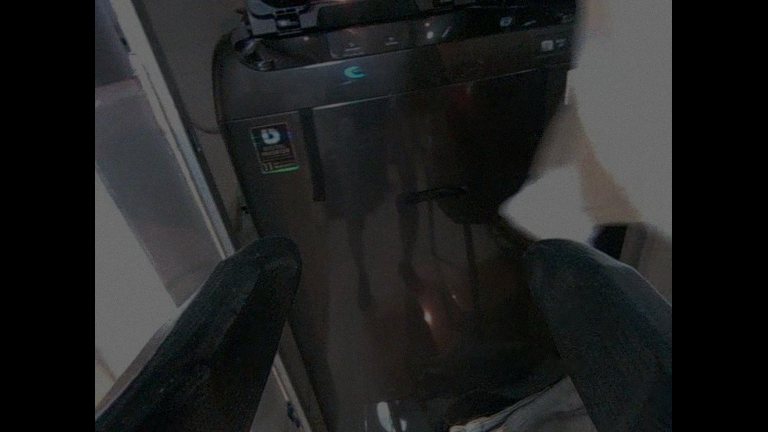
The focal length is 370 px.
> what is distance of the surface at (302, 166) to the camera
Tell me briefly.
Around 18.9 in.
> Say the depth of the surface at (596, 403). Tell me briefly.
2.9 in, roughly.
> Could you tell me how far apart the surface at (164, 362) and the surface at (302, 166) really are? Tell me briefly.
That's roughly 17.3 in.
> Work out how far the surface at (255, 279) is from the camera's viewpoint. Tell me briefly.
2.9 in, roughly.
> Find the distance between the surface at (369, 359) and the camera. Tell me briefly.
Estimated at 27.1 in.
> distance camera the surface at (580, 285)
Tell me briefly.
3.1 in or so.
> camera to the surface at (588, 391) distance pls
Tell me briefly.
Around 3.0 in.
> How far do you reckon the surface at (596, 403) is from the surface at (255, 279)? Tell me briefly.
I get 2.9 in.
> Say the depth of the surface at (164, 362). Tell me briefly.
It's roughly 2.3 in from the lens.
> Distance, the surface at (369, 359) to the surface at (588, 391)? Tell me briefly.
Around 25.9 in, point to point.
